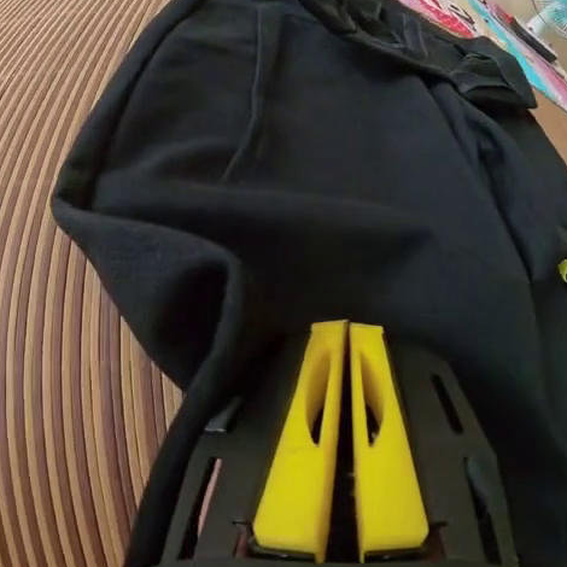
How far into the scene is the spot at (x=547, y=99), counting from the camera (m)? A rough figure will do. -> 0.70 metres from the camera.
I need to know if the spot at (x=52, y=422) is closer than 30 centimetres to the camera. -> yes
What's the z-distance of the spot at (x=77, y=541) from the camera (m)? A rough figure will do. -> It's roughly 0.12 metres from the lens.
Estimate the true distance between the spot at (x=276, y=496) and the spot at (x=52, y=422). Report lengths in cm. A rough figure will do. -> Best guess: 14 centimetres.
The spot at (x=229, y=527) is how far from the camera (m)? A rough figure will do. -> About 0.06 metres from the camera.
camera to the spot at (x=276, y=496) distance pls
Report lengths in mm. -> Its depth is about 63 millimetres.
